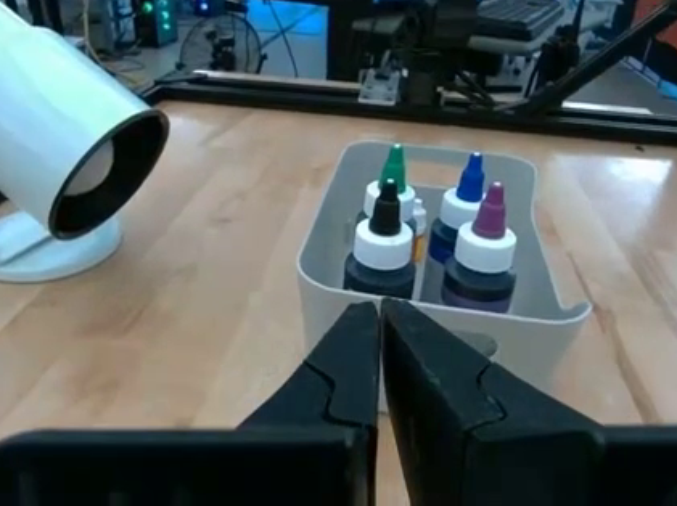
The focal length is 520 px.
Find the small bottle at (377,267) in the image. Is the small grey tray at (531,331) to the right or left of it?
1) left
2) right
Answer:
2)
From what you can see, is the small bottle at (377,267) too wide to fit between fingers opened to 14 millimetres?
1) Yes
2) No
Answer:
1)
